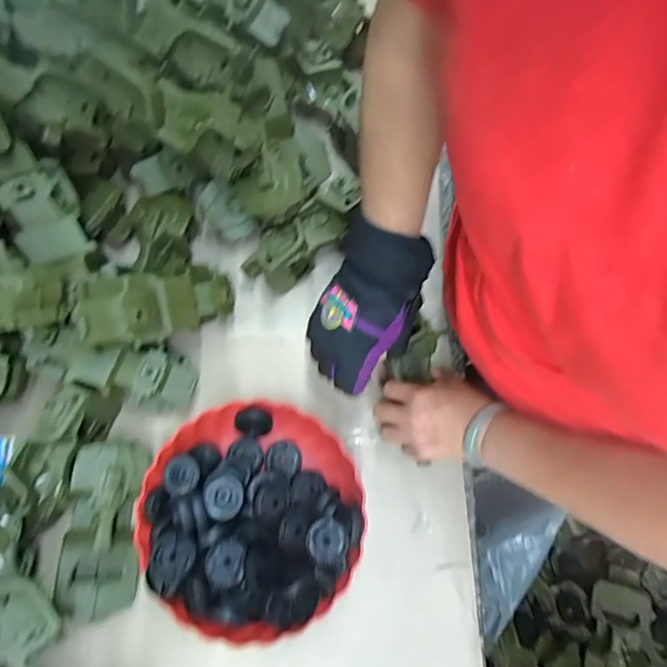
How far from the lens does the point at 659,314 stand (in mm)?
197

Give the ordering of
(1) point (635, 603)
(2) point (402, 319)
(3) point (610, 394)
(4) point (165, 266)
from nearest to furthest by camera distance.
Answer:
1. (3) point (610, 394)
2. (2) point (402, 319)
3. (4) point (165, 266)
4. (1) point (635, 603)

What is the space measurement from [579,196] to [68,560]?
550 mm

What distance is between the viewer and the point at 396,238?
45.2 centimetres

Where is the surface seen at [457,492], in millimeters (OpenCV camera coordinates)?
(147, 189, 562)

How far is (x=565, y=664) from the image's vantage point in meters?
0.783

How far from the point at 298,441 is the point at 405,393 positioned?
5.86 inches

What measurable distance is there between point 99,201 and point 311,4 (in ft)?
1.255

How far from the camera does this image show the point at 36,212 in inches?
19.34

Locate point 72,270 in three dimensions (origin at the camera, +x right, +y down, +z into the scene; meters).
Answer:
(-0.277, -0.067, 0.497)

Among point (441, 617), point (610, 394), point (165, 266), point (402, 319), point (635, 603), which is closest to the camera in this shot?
point (610, 394)

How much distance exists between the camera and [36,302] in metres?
0.431

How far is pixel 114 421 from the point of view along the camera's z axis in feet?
1.906

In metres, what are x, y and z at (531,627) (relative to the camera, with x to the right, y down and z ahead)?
(0.358, 0.532, 0.855)

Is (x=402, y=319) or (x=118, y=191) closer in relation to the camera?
(x=402, y=319)

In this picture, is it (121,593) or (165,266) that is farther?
(165,266)

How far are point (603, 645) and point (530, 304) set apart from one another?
0.769 metres

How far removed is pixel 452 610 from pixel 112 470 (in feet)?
1.319

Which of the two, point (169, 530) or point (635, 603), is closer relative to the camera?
point (169, 530)

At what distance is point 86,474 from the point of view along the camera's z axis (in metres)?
0.505

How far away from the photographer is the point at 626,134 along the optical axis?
17.8 cm

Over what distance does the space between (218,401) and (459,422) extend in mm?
298

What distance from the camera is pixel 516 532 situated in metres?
0.680
